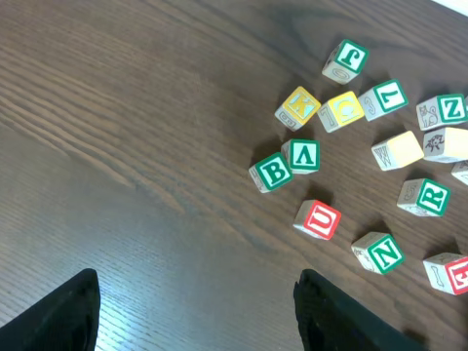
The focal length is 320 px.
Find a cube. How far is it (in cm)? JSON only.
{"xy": [449, 267], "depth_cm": 30.7}
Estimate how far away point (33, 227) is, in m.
0.328
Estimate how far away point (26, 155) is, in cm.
33.6
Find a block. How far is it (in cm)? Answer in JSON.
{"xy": [398, 151], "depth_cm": 31.9}
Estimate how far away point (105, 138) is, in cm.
34.1
